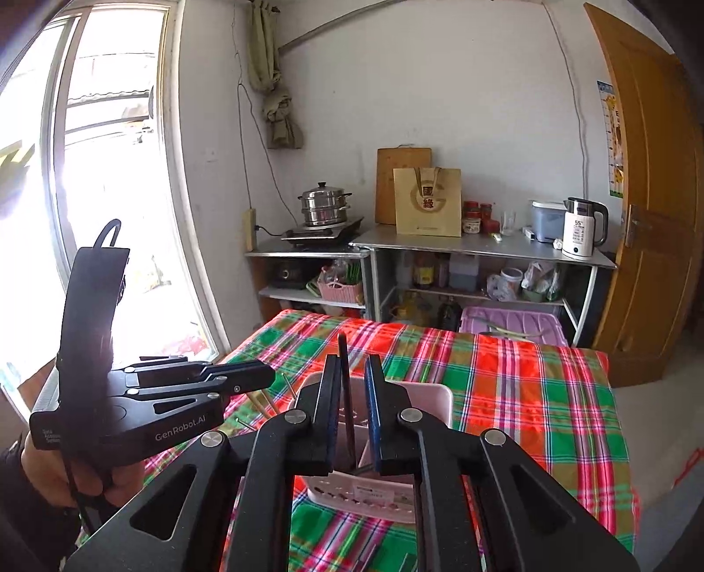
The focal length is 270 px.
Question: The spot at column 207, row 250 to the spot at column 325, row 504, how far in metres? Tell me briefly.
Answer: ~1.3 metres

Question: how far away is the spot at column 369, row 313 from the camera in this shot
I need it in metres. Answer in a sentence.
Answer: The camera is 1.3 metres from the spot at column 369, row 313.

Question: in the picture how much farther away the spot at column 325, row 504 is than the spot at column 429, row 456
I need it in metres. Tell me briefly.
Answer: Around 0.2 metres deeper.

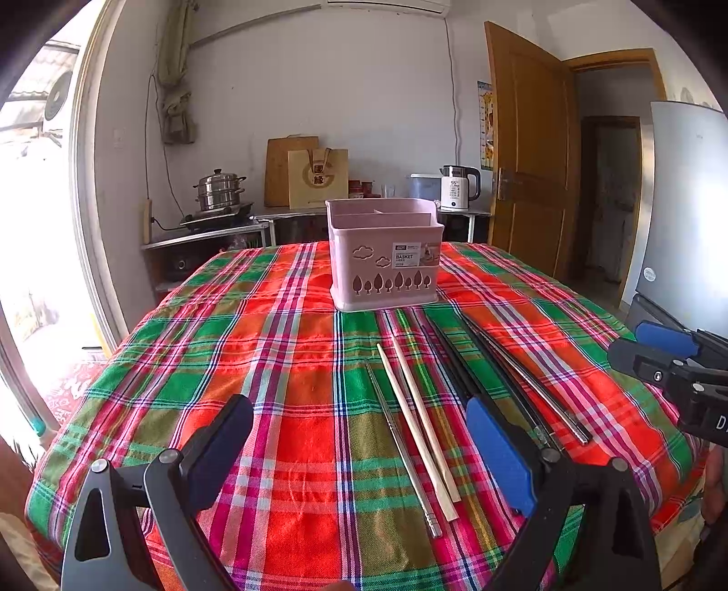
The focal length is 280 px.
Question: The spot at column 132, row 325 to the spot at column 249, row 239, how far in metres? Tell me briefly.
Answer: ~0.8 metres

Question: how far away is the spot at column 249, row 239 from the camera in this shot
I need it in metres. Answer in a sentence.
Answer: The camera is 1.3 metres from the spot at column 249, row 239.

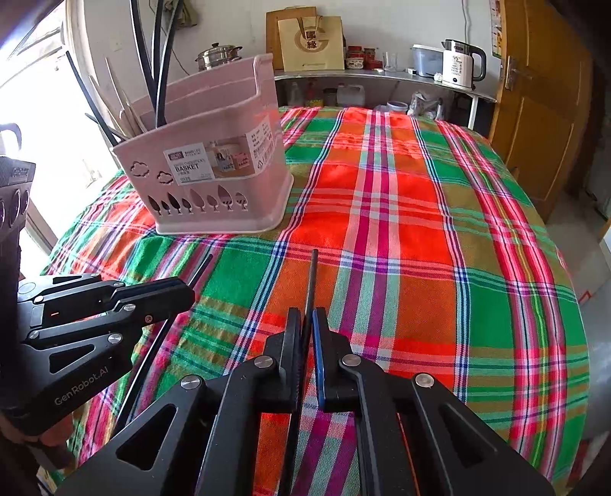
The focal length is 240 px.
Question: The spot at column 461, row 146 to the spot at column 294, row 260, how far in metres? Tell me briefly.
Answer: ~0.3 metres

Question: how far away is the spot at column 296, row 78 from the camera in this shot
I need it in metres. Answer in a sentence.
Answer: The camera is 0.8 metres from the spot at column 296, row 78.

